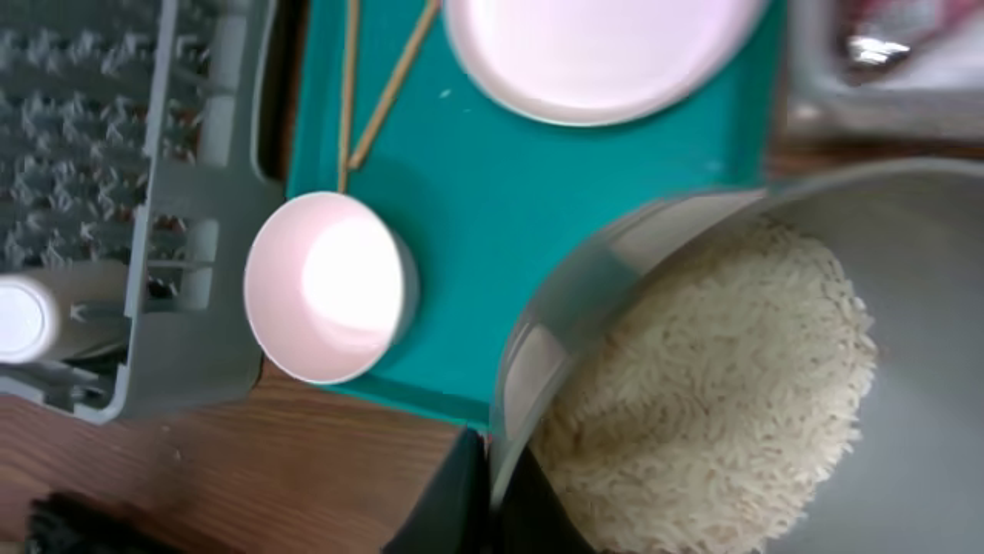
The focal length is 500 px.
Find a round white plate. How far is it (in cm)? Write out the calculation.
Location: (600, 48)
Edge pixels: (458, 63), (724, 63)
Size in pixels = 724 − 458 = 266 px
Actual size ≈ 15.3 cm
Distance from the camera = focal length × actual size / size in pixels = 500 × 15.3 / 266 = 28.8 cm
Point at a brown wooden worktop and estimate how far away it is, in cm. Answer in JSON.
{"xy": [232, 477], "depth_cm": 39.4}
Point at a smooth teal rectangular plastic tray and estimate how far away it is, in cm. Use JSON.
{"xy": [508, 202], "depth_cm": 32.2}
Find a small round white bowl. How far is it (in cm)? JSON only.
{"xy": [326, 288], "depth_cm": 35.1}
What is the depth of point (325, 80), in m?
0.36
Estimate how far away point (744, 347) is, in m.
0.13
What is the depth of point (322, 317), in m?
0.35
